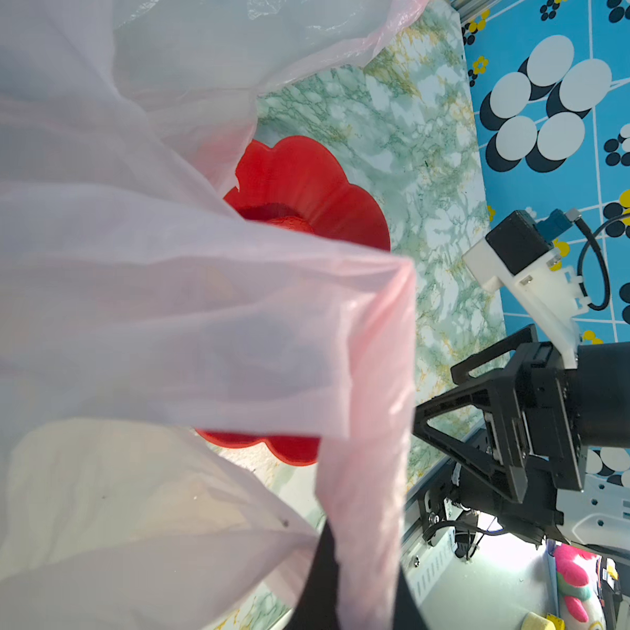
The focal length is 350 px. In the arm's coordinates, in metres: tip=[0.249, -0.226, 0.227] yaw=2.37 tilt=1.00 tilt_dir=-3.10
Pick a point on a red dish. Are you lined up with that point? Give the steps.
Red dish: at (307, 179)
Going straight down, the gripper lands at: (117, 419)
Error right in the image ≈ 0.120 m
Error up in the image ≈ 0.194 m
Image right, in the arm's axes = (cos(yaw), sin(yaw)) = (cos(2.37), sin(2.37)) = (-0.717, 0.697)
Image up, in the arm's axes = (-sin(yaw), cos(yaw)) = (-0.697, -0.717)
Move = error right * image right + error up * image up = 0.120 * (-0.717, 0.697) + 0.194 * (-0.697, -0.717) = (-0.221, -0.055) m
Goal = tip + move = (0.249, -0.226) + (-0.221, -0.055) = (0.028, -0.281) m
Length of the move = sqrt((-0.221)^2 + (-0.055)^2) = 0.228 m
Lined up (within 0.02 m)? 0.228 >= 0.02, so no
